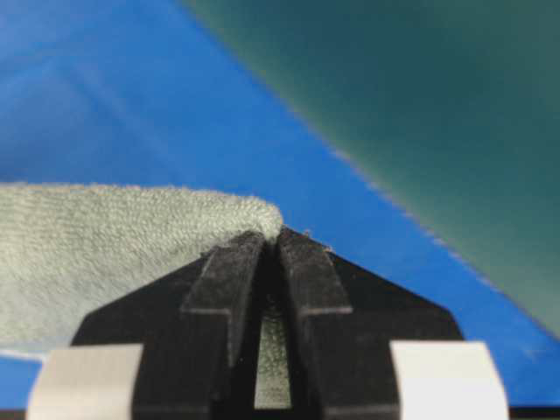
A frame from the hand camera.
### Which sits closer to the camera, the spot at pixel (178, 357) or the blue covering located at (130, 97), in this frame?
From the camera's viewpoint, the closer of the spot at pixel (178, 357) and the blue covering located at (130, 97) is the spot at pixel (178, 357).

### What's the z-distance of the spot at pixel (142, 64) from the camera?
The camera sees the spot at pixel (142, 64) at a depth of 61.4 centimetres.

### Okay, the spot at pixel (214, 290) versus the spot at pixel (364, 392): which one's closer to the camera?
The spot at pixel (214, 290) and the spot at pixel (364, 392) differ in depth, and the closer of them is the spot at pixel (364, 392).

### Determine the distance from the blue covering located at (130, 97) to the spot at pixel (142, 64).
The 3D distance between the blue covering located at (130, 97) and the spot at pixel (142, 64) comes to 4.7 centimetres.

